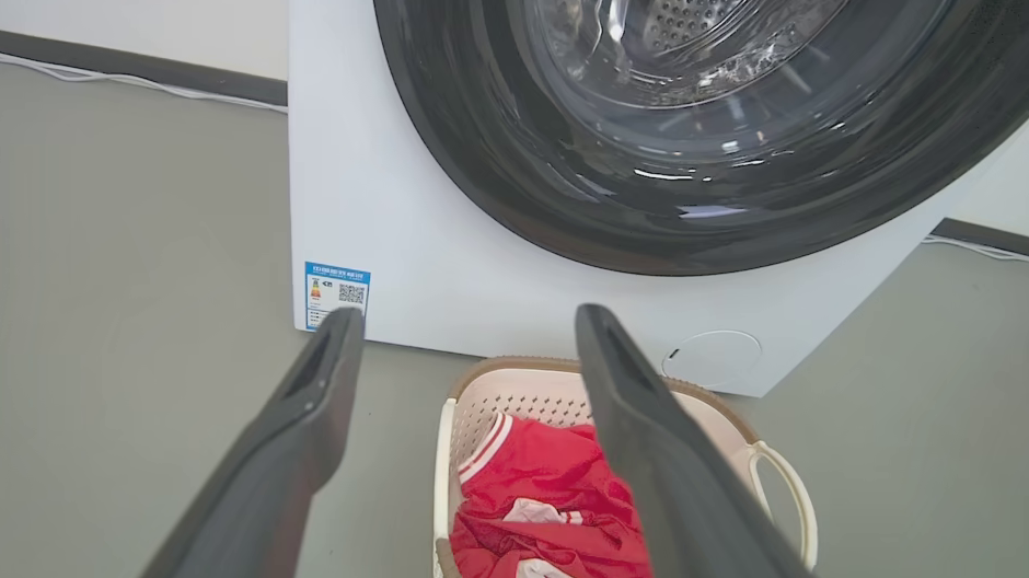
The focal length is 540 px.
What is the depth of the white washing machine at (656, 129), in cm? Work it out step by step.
Actual span ≈ 63.0 cm
Opposite edges: (289, 129), (1014, 129)
Span in pixels = 1014 − 289 = 725 px
Distance from the camera = focal length × actual span / span in pixels = 540 × 63.0 / 725 = 46.9 cm
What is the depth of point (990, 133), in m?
0.42
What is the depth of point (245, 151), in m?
1.00
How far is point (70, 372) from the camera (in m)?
0.60
